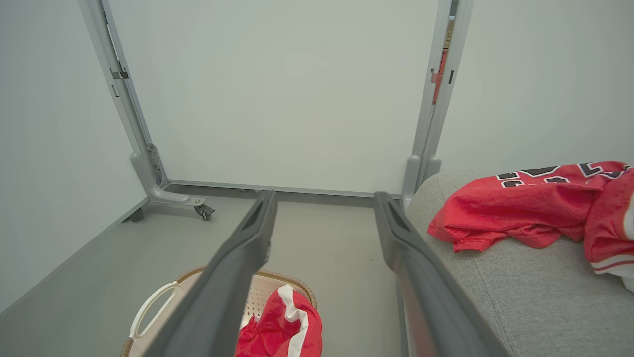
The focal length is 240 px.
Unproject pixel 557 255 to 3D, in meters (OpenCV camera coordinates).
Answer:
(0.279, 0.089, 0.270)

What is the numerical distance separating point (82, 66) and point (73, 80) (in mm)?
49

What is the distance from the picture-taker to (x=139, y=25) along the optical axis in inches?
28.39

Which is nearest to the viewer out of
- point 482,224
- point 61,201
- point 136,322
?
point 482,224

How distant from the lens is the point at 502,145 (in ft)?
2.456

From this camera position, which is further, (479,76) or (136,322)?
(479,76)

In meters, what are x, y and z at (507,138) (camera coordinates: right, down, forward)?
(0.591, -0.123, 0.736)

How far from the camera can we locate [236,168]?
926mm

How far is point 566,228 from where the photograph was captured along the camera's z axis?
0.276 metres

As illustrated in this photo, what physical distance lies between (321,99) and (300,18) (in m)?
0.228

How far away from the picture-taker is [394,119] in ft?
2.503

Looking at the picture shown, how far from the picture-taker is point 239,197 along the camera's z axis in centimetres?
101.9

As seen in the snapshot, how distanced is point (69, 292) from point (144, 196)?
342 mm

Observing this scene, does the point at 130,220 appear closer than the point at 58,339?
No

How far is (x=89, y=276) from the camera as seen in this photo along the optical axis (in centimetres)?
68.1

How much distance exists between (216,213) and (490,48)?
1.022 meters

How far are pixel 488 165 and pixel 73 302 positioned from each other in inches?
49.94

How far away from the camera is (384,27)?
0.650 metres

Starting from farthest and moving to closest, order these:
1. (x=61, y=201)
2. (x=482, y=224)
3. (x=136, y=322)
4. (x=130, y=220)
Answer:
(x=130, y=220) → (x=61, y=201) → (x=136, y=322) → (x=482, y=224)

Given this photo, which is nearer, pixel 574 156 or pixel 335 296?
pixel 335 296

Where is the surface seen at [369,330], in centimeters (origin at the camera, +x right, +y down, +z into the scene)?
(12.0, 34.4, 54.4)

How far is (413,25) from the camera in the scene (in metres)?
0.638

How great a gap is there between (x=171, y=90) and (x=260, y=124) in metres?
0.324
